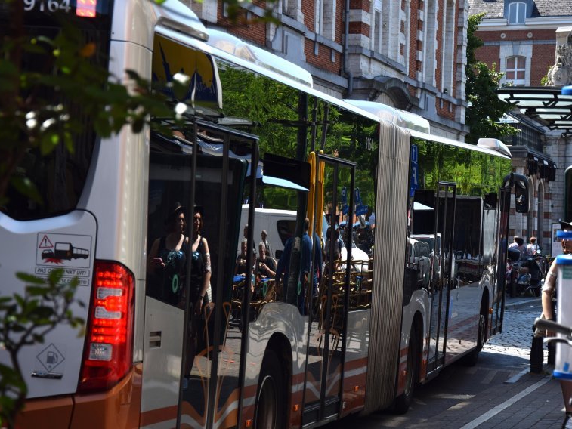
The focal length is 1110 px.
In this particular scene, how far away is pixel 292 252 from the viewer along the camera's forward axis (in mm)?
7379

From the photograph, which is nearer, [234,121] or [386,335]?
[234,121]

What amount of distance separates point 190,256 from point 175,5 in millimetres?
1274

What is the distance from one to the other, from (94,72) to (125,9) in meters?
2.94

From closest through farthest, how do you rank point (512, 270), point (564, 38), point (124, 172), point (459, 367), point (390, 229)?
point (124, 172), point (390, 229), point (459, 367), point (512, 270), point (564, 38)

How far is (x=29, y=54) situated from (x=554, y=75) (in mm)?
51753

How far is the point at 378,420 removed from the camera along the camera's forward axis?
35.3ft

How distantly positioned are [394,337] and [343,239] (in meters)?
2.22

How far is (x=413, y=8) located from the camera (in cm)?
4060

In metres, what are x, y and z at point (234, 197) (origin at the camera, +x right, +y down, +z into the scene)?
(-0.29, -0.10, 6.27)

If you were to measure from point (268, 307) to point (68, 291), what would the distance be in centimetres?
466

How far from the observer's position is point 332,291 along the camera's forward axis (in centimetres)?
846

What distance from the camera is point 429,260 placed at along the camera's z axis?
11.9 metres

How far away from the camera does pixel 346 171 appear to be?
8743mm

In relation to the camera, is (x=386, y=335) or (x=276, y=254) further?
(x=386, y=335)

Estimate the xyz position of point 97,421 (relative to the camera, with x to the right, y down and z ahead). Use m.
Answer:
(-0.84, 0.92, 4.95)

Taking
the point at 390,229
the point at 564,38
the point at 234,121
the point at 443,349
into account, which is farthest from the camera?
the point at 564,38

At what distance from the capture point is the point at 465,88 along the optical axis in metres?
49.0

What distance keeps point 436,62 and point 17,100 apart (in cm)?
4290

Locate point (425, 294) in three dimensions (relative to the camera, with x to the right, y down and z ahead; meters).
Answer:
(1.47, 0.85, 11.78)

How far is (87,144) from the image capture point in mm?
5049

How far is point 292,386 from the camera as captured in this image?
24.9ft
